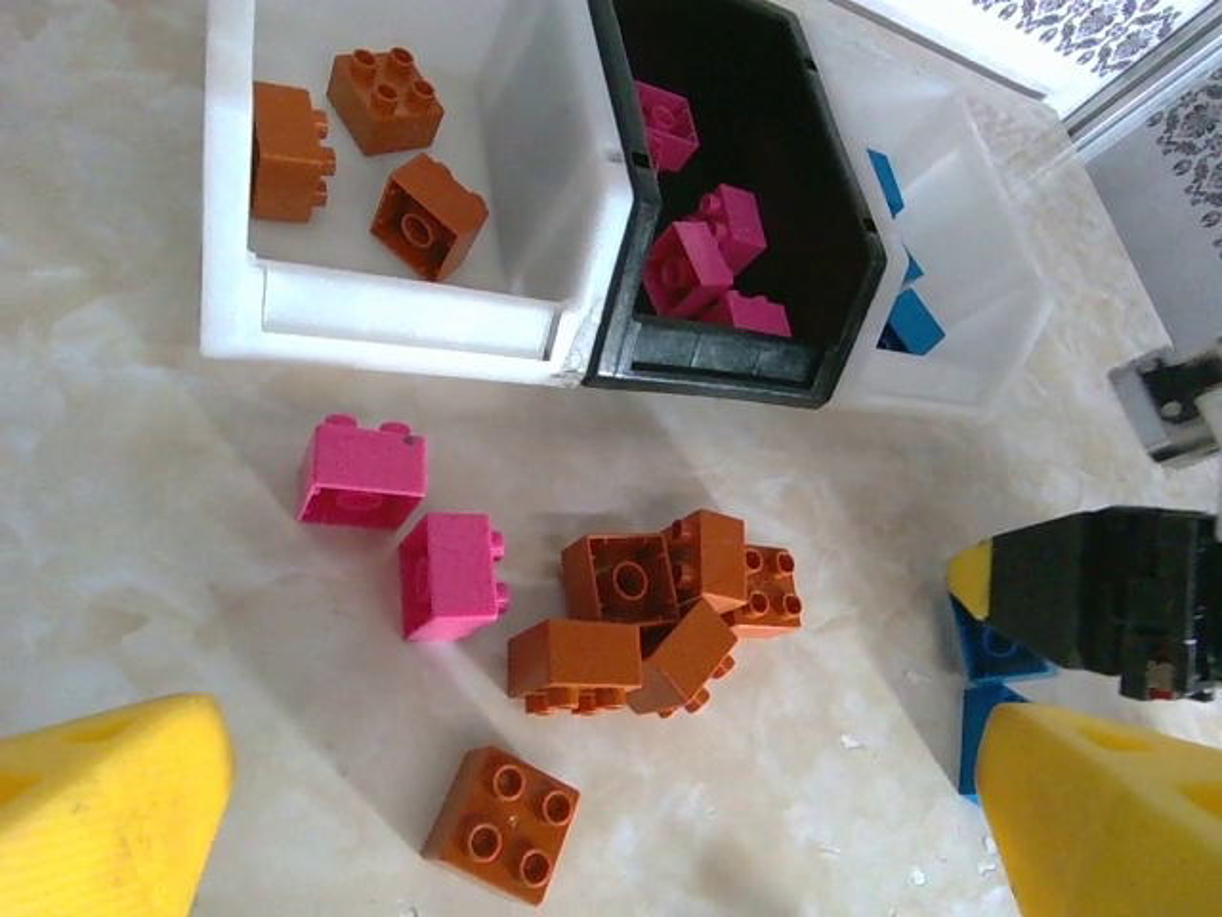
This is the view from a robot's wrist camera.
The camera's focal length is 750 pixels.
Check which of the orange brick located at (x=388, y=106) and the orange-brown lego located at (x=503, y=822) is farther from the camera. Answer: The orange brick
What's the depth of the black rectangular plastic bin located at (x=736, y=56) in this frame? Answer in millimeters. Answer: 350 millimeters
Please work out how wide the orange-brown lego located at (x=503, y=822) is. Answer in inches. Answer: 1.4 inches
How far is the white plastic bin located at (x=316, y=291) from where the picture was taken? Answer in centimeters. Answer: 21.4 centimeters
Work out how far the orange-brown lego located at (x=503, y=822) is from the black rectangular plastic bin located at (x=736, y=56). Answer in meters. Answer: 0.336 meters
